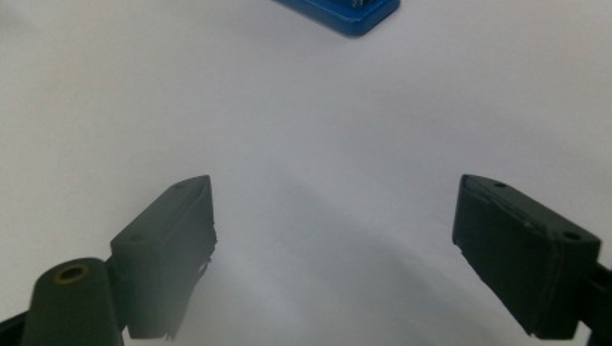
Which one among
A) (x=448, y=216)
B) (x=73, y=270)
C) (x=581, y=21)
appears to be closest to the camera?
(x=73, y=270)

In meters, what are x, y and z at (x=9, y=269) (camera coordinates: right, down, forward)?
(-0.134, 0.044, 0.145)

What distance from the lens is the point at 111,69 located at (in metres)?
0.204

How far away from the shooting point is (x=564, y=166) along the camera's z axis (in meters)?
0.144

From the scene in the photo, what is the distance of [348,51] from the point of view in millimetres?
192

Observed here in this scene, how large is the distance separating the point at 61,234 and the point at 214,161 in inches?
3.07

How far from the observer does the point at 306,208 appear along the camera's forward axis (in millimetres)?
146

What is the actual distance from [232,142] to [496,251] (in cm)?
12.8

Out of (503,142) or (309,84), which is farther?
(309,84)

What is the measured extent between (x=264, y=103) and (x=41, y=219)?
124 millimetres

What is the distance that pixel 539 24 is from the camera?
7.41 inches

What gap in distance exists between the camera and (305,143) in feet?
0.535

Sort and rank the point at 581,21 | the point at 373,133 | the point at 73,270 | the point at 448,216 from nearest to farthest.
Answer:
the point at 73,270, the point at 448,216, the point at 373,133, the point at 581,21

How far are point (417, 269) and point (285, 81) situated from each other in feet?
0.394

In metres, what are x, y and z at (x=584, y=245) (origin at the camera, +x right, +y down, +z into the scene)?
(0.052, 0.014, 0.061)

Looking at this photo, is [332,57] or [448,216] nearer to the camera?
[448,216]

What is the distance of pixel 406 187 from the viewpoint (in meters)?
0.147

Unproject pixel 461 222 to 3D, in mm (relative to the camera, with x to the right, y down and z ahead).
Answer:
(43, 14, 90)

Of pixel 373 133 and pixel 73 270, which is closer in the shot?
pixel 73 270

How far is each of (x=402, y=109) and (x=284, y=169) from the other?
68 mm

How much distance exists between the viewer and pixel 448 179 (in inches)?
5.76

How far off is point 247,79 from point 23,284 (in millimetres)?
145

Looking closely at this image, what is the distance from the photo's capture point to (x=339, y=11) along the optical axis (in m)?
0.193
